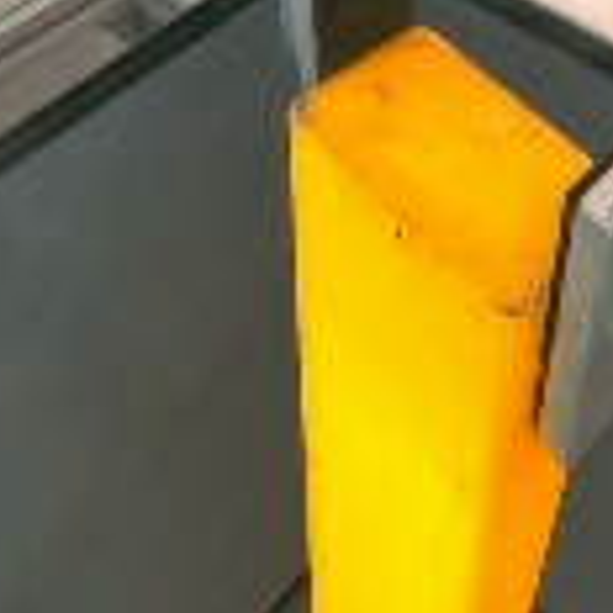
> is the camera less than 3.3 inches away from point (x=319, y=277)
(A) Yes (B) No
B
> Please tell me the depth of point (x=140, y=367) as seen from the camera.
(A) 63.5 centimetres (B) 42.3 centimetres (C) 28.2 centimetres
B
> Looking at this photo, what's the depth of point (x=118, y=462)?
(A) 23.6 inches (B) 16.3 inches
B
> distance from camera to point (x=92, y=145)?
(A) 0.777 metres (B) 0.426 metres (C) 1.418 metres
B
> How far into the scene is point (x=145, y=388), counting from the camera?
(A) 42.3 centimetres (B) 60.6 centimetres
A
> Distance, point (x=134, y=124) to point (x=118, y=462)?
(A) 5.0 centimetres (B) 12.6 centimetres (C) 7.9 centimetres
B
